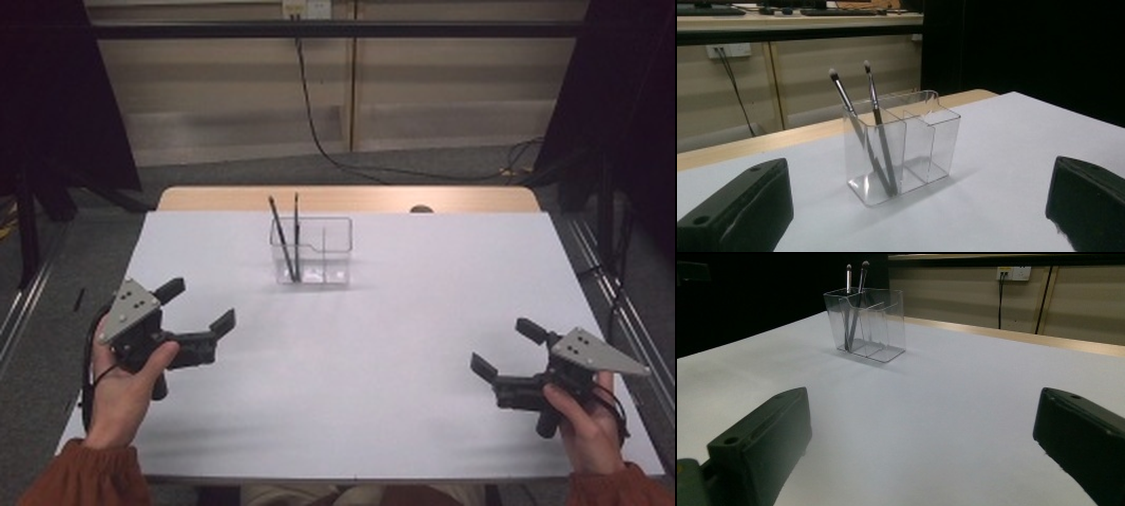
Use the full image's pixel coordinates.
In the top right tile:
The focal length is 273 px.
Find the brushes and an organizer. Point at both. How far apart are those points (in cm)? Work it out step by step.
Brushes: pixel (875, 104), depth ≈ 30.5 cm
Organizer: pixel (901, 147), depth ≈ 28.5 cm
Difference in the image plane ≈ 5.6 cm
Depth difference = 30.5 - 28.5 = 2.0 cm
Straight-line distance = √(difference in the image plane² + depth difference²) = √(5.6² + 2.0²) = 5.9 cm
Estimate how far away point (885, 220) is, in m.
0.29
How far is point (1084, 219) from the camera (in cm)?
7.7
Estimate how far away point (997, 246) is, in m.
0.27
